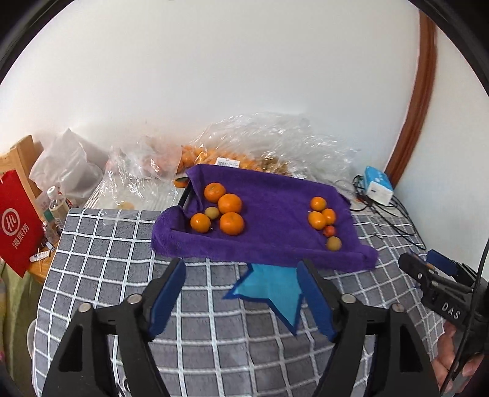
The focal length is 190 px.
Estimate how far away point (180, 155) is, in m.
0.395
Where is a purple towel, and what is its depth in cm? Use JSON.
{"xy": [279, 236], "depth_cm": 32.0}
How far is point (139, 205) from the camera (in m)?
0.321
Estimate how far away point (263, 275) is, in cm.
26.6
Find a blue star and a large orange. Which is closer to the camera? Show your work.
Blue star: pixel (274, 285), depth ~ 25.6 cm
Large orange: pixel (231, 223), depth ~ 29.6 cm
Compare the depths: 25.6 < 29.6
Closer to the camera: blue star
